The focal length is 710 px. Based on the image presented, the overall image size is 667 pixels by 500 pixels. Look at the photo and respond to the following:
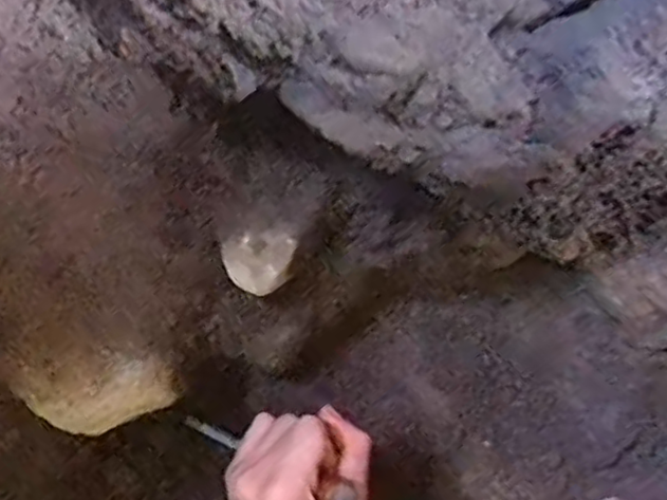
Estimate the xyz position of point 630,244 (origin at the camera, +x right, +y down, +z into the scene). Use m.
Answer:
(0.175, 0.000, 0.474)

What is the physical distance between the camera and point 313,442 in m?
0.39

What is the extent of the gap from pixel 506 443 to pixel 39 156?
15.72 inches

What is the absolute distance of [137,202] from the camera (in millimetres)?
438

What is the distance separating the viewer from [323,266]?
480mm

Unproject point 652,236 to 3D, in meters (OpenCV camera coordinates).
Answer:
(0.185, -0.005, 0.468)

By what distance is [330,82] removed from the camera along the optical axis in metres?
0.33

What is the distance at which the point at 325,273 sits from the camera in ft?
1.58

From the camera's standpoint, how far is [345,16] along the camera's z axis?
313 millimetres

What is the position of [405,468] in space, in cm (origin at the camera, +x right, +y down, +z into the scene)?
(5.2, 17.4, 56.4)

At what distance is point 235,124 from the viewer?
44.0 cm

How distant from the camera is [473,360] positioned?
0.56 metres

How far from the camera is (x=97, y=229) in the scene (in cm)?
43.1

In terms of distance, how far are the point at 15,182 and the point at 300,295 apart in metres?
0.20

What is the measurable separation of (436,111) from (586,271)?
0.645ft
